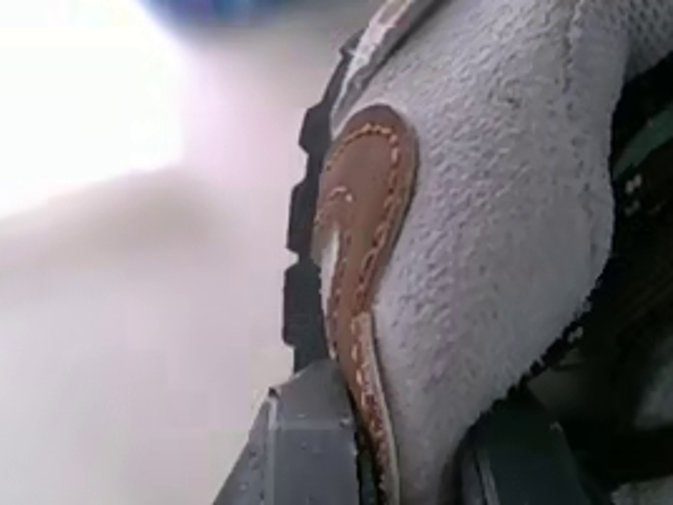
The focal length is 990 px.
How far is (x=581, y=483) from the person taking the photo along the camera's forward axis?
7.1 centimetres

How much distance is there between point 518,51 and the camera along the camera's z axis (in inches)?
3.11

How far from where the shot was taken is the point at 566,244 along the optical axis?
0.248ft

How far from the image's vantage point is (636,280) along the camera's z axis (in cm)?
9.0

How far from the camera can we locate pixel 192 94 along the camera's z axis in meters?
0.413

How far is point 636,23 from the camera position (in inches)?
3.15

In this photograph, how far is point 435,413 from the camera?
74 mm

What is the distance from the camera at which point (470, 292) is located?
0.075m
